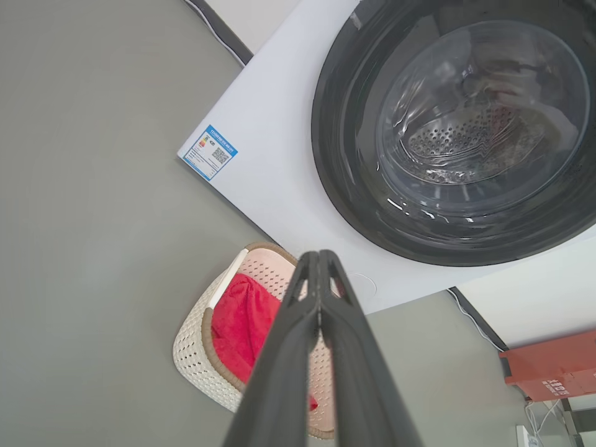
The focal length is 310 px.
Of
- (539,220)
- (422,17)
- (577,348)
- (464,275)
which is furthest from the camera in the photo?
(577,348)

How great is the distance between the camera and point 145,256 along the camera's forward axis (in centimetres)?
49.9

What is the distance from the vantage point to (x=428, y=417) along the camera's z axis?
811 mm

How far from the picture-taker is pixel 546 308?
1.138 meters

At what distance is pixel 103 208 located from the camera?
48.7 cm

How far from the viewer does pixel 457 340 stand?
1131mm

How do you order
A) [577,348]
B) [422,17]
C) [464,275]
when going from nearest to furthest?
[422,17] → [464,275] → [577,348]

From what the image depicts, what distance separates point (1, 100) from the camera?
0.450 metres

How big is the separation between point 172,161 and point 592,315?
62.23 inches

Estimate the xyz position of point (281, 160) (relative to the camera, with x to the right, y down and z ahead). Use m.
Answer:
(-0.030, -0.114, 0.543)

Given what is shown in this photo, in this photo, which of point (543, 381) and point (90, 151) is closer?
point (90, 151)

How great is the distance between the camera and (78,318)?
40.7 cm

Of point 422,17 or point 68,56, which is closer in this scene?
point 422,17

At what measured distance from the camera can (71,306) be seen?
407 millimetres

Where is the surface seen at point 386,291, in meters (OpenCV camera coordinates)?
(0.205, 0.158, 0.693)

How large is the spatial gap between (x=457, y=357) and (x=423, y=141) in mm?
946

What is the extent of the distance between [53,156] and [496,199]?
70.6 cm

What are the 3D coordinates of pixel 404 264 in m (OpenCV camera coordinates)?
(0.223, 0.087, 0.622)

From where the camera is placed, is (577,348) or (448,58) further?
(577,348)

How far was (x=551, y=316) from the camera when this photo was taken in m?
1.159

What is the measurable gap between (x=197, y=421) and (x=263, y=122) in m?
0.465

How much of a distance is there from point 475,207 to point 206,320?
0.456 meters

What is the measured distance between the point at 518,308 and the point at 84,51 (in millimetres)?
1613
